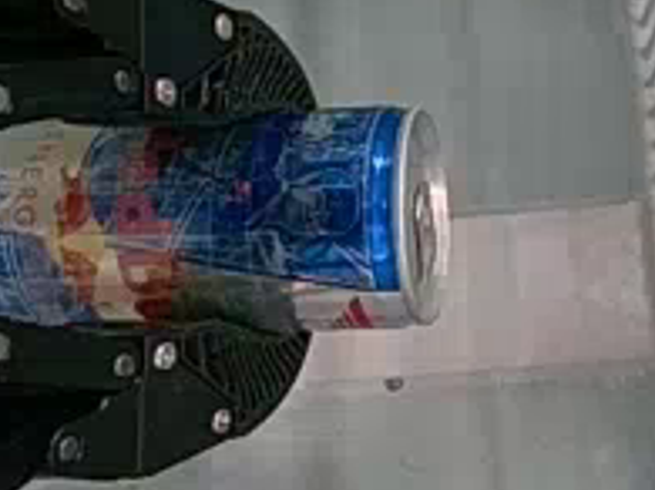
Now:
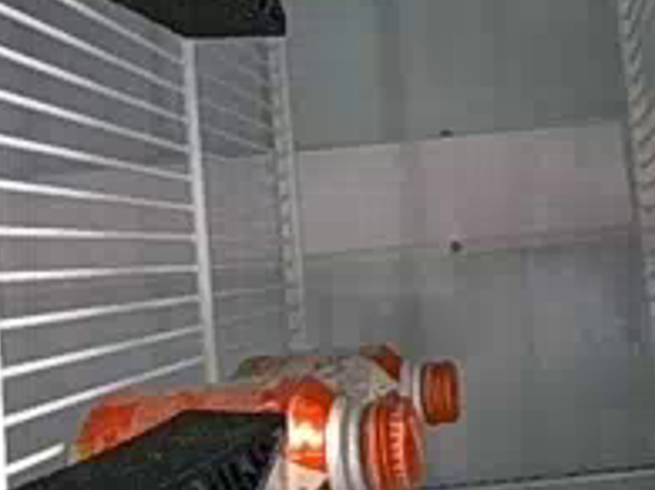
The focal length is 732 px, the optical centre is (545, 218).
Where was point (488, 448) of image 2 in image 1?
out of view
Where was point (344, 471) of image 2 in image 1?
out of view
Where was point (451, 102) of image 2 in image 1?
hidden
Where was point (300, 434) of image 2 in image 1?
out of view
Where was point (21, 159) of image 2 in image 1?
out of view
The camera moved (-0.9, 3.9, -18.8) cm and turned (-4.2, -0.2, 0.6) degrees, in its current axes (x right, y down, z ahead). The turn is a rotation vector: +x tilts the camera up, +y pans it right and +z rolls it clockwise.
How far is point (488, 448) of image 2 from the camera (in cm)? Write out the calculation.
Match in image 1: out of view, so can't triangulate
Estimated depth: about 58.4 cm
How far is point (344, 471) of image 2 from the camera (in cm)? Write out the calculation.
Match in image 1: out of view, so can't triangulate
Estimated depth: about 29.0 cm
